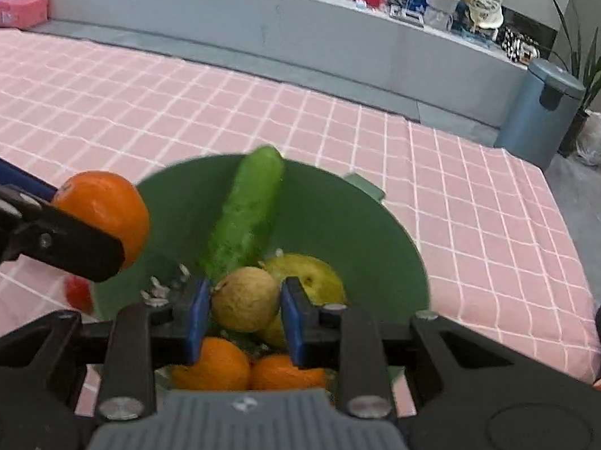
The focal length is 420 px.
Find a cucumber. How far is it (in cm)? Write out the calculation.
Pixel: (247, 221)
Edge pixels: (221, 206), (270, 226)
Size in the image = sqrt((270 - 221)^2 + (226 - 206)^2) = 53 px
Actual size: about 3.4 cm
Depth = focal length * actual size / size in the image = 420 * 3.4 / 53 = 26.9 cm
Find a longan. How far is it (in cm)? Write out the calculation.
Pixel: (245, 298)
Edge pixels: (242, 333), (248, 266)
Size in the image = sqrt((248 - 242)^2 + (333 - 266)^2) = 67 px
Actual size: about 2.5 cm
Depth = focal length * actual size / size in the image = 420 * 2.5 / 67 = 15.7 cm
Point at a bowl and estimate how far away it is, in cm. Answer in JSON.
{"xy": [388, 240], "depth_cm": 26.9}
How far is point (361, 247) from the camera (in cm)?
28.7
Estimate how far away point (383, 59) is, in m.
1.607
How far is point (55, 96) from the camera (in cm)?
49.7
